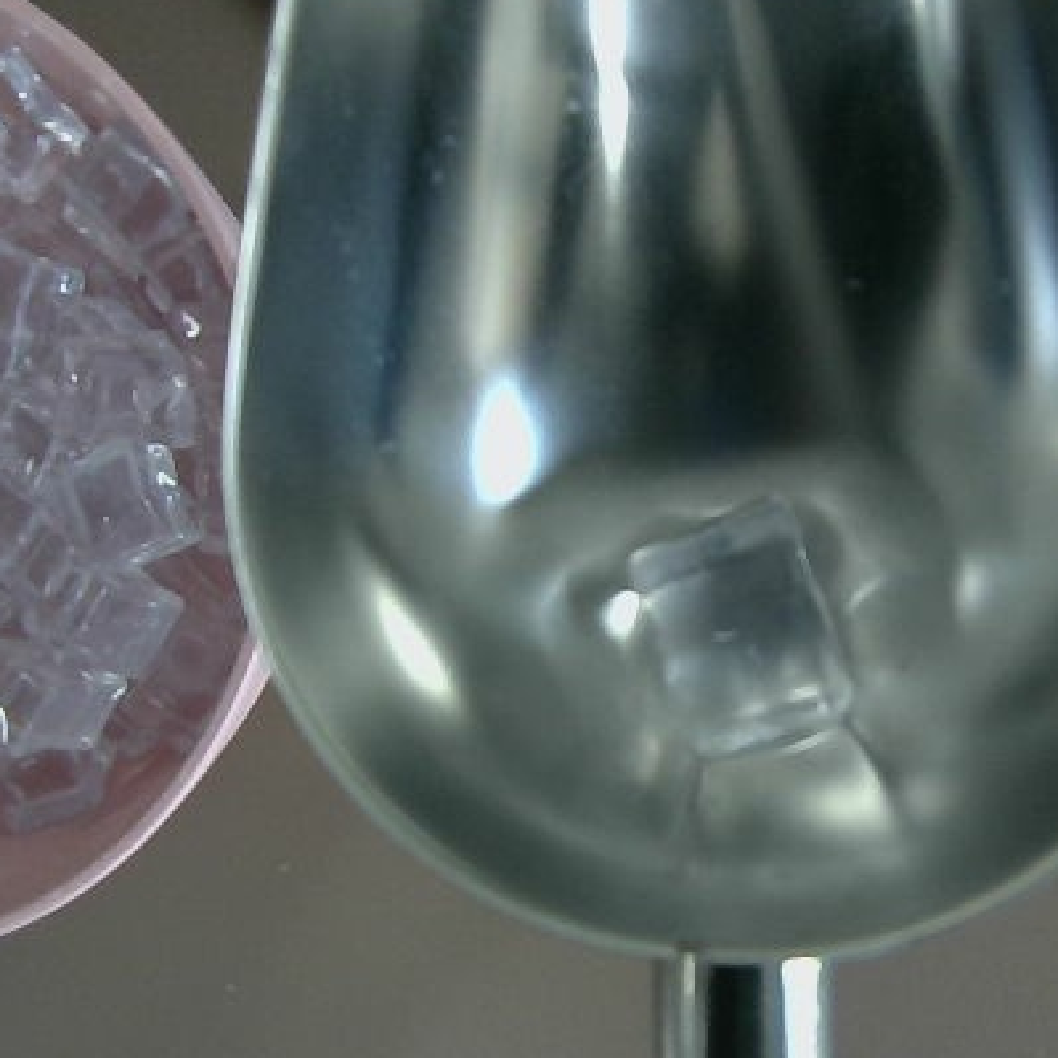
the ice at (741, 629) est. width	1.9cm
